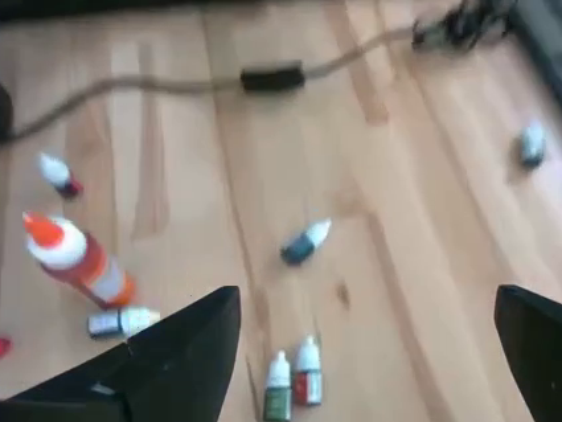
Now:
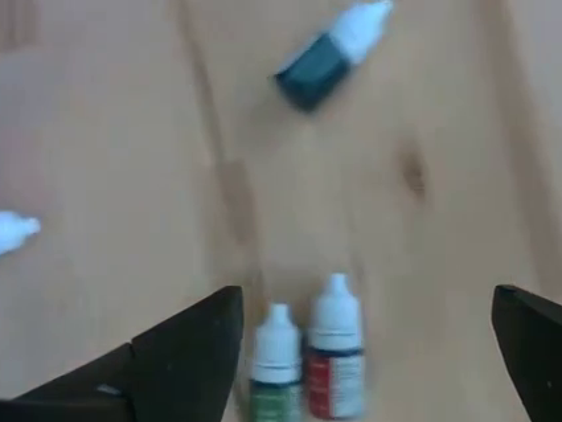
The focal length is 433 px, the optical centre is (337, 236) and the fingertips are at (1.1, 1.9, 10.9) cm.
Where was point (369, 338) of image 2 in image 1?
[324, 366]
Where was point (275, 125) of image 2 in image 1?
[278, 272]
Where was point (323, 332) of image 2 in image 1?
[302, 362]
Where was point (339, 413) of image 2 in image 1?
[311, 398]
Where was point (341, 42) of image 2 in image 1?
[310, 237]
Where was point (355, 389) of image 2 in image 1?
[318, 389]
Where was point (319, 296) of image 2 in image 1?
[300, 347]
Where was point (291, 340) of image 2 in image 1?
[286, 367]
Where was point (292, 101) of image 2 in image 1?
[286, 262]
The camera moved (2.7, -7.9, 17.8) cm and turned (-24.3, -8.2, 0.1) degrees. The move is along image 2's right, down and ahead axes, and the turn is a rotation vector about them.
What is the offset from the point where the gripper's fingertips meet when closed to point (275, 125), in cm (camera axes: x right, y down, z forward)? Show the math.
Same point in image 1: (278, 272)
Lens distortion: small
With the camera's turn undone = (278, 272) rotated by (24.3, 8.2, -0.1) degrees = (340, 83)
Parallax in x = 340 - 275 = 65 px
Pixels from centre = 340 - 337 = 3 px
Depth = (focal length * move right - pixels from centre * move ahead) / parallax = (433 * 2.7 - 3 * 17.8) / 65 = (1169.1 - 53.4) / 65 = 1115.7 / 65 = 17.2 cm
Right of the camera = (x - centre x) * depth / focal length = (275 - 337) * 17.2 / 433 = -2.5 cm
Down from the camera = (y - centre y) * depth / focal length = (125 - 236) * 17.2 / 433 = -4.4 cm
From the fingertips = (right, down, depth) - fingertips = (-2.5, -4.4, 17.2) - (1.1, 1.9, 10.9) = (-3.6, -6.3, 6.3) cm
Would closing now pinch that exact spot? no
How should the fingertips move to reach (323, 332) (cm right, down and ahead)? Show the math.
Same point in image 1: (302, 362)
Lens distortion: small
With the camera's turn undone = (302, 362) rotated by (24.3, 8.2, -0.1) degrees = (365, 174)
Parallax in y = 174 - 332 = -158 px
Pixels from centre = 174 - 236 = -62 px
Depth = (focal length * move down - pixels from centre * move ahead) / parallax = (433 * (-7.9) - (-62) * 17.8) / (-158) = (-3420.7 - (-1103.6)) / (-158) = -2317.1 / (-158) = 14.7 cm
Right of the camera = (x - centre x) * depth / focal length = (323 - 337) * 14.7 / 433 = -0.5 cm
Down from the camera = (y - centre y) * depth / focal length = (332 - 236) * 14.7 / 433 = 3.3 cm
From the fingertips = (right, down, depth) - fingertips = (-0.5, 3.3, 14.7) - (1.1, 1.9, 10.9) = (-1.6, 1.4, 3.8) cm
Would closing now pinch that exact spot? no
